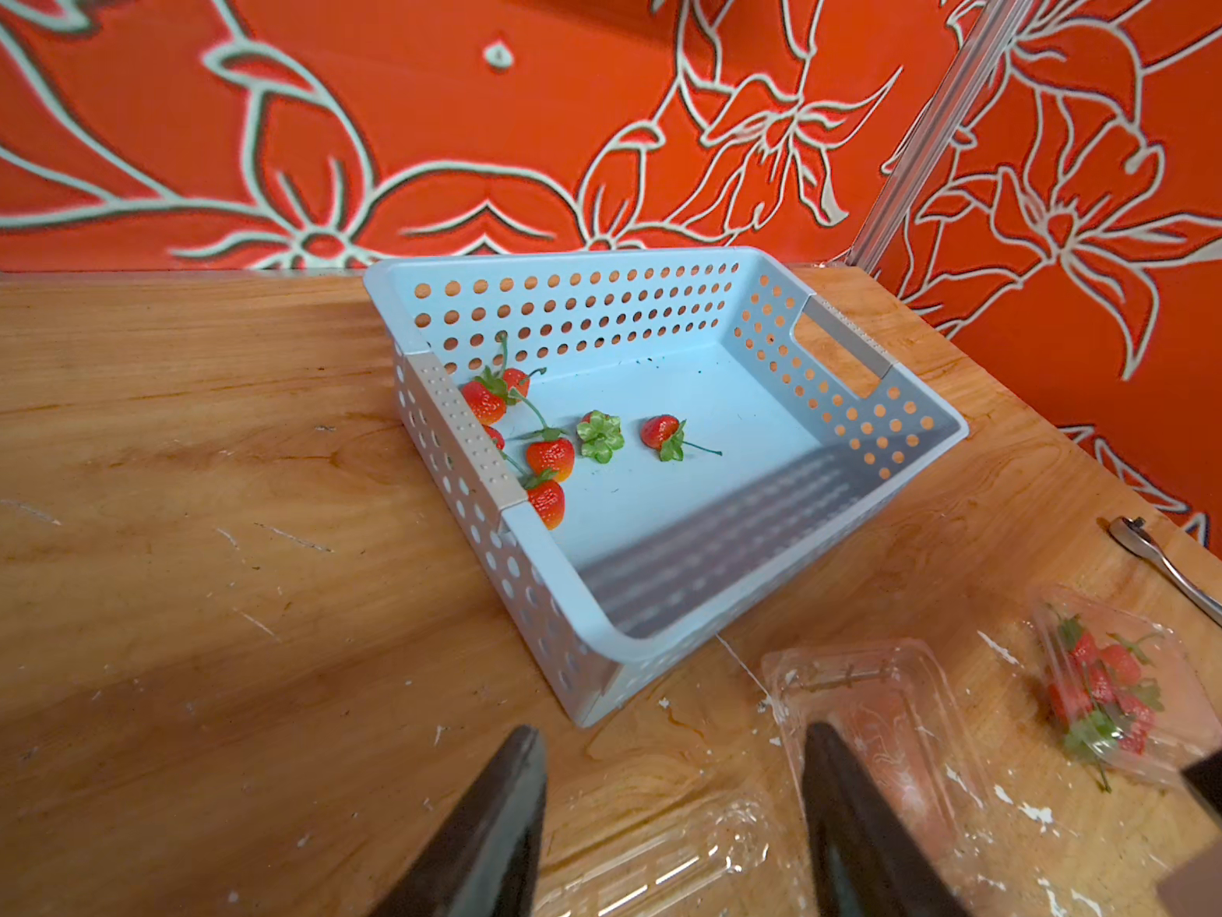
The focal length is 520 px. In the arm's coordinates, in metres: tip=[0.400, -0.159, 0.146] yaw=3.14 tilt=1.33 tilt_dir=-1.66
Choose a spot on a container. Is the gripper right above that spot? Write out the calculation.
Container: at (1135, 715)
Going straight down, the gripper lands at: (556, 905)
Gap right in the picture ≈ 0.294 m
Gap up in the picture ≈ 0.084 m
Picture right, in the arm's axes = (cos(yaw), sin(yaw)) = (cos(3.14), sin(3.14)) = (-1.000, 0.002)
Picture up, in the arm's axes = (-sin(yaw), cos(yaw)) = (-0.002, -1.000)
Move = gap right · picture right + gap up · picture up = 0.294 · (-1.000, 0.002) + 0.084 · (-0.002, -1.000) = (-0.294, -0.083) m
Target = tip + move = (0.400, -0.159) + (-0.294, -0.083) = (0.106, -0.242) m
Length of the move = √((-0.294)² + (-0.083)²) = 0.305 m
Lined up (within 0.02 m)? 0.305 ≥ 0.02, so no
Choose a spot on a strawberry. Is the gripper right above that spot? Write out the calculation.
Strawberry: at (662, 433)
Going straight down, the gripper lands at: (556, 905)
Gap right in the picture ≈ 0.029 m
Gap up in the picture ≈ 0.218 m
Picture right, in the arm's axes = (cos(yaw), sin(yaw)) = (cos(3.14), sin(3.14)) = (-1.000, 0.002)
Picture up, in the arm's axes = (-sin(yaw), cos(yaw)) = (-0.002, -1.000)
Move = gap right · picture right + gap up · picture up = 0.029 · (-1.000, 0.002) + 0.218 · (-0.002, -1.000) = (-0.029, -0.218) m
Target = tip + move = (0.400, -0.159) + (-0.029, -0.218) = (0.371, -0.377) m
Length of the move = √((-0.029)² + (-0.218)²) = 0.220 m
Lined up (within 0.02 m)? 0.220 ≥ 0.02, so no
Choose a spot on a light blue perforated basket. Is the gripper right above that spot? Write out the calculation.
Light blue perforated basket: at (657, 333)
Going straight down, the gripper lands at: (556, 905)
Gap right in the picture ≈ 0.020 m
Gap up in the picture ≈ 0.310 m
Picture right, in the arm's axes = (cos(yaw), sin(yaw)) = (cos(3.14), sin(3.14)) = (-1.000, 0.002)
Picture up, in the arm's axes = (-sin(yaw), cos(yaw)) = (-0.002, -1.000)
Move = gap right · picture right + gap up · picture up = 0.020 · (-1.000, 0.002) + 0.310 · (-0.002, -1.000) = (-0.021, -0.310) m
Target = tip + move = (0.400, -0.159) + (-0.021, -0.310) = (0.379, -0.469) m
Length of the move = √((-0.021)² + (-0.310)²) = 0.311 m
Lined up (within 0.02 m)? 0.311 ≥ 0.02, so no
